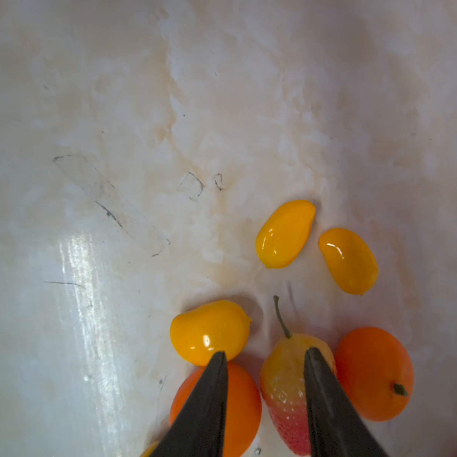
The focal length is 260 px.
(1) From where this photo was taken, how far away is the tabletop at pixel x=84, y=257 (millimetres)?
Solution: Approximately 132mm.
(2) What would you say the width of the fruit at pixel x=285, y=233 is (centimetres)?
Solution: 2.2cm
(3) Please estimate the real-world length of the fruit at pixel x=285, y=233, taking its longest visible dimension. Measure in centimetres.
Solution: Roughly 3.9cm.
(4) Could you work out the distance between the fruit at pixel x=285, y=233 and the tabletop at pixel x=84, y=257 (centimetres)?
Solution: Estimated: 10.4cm.
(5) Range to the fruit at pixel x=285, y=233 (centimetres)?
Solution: About 12.9cm.
